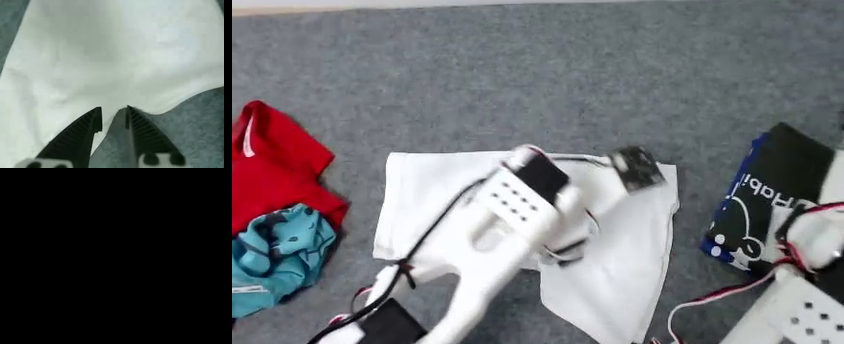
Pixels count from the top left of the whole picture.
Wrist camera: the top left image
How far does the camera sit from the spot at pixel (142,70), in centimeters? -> 18.6 cm.
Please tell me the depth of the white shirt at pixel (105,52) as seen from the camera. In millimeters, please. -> 183 mm.
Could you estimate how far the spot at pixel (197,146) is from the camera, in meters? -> 0.209 m.
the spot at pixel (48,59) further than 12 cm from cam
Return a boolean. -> True
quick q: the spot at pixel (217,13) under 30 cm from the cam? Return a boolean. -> True
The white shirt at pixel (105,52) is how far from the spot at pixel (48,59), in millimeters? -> 69 mm.
